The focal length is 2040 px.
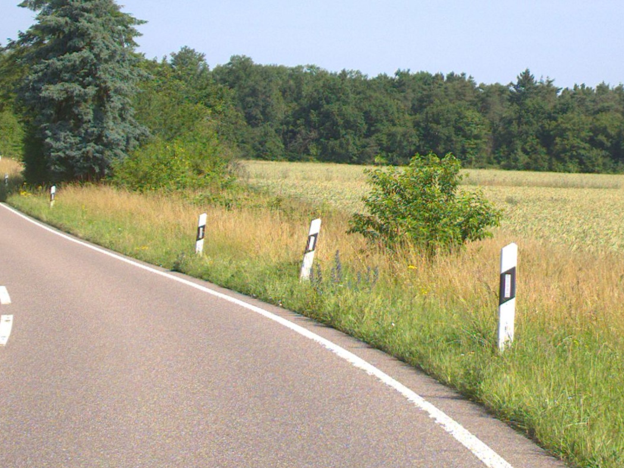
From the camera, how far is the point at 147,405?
13288 mm

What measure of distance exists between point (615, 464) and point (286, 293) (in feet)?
48.3

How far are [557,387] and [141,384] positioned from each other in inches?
126

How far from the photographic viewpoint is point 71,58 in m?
77.5

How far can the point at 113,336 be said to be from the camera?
62.1 ft

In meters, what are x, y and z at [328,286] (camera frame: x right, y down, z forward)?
(0.20, 0.60, 23.41)

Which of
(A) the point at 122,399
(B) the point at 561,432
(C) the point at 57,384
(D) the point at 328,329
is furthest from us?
(D) the point at 328,329

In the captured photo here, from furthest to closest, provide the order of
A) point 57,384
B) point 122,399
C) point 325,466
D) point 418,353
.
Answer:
point 418,353 > point 57,384 > point 122,399 > point 325,466

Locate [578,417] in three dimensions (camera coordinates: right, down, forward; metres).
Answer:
(1.52, 1.04, 11.61)

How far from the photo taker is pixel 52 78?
79.1 m

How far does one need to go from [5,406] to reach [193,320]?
740 cm

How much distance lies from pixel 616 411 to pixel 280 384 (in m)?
3.32

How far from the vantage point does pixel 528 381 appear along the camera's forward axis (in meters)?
12.5

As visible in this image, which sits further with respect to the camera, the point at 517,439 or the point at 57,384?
the point at 57,384

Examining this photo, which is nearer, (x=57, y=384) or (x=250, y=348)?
(x=57, y=384)

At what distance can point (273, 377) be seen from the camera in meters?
15.2

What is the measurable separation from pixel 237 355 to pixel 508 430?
538 centimetres

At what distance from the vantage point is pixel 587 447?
10655 mm

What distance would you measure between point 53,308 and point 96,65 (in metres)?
56.0

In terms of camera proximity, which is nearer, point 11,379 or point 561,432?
point 561,432

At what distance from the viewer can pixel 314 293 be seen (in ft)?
76.7

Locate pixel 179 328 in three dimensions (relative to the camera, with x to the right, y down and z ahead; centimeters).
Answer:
(-128, 91, 1979)

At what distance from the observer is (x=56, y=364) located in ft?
53.2
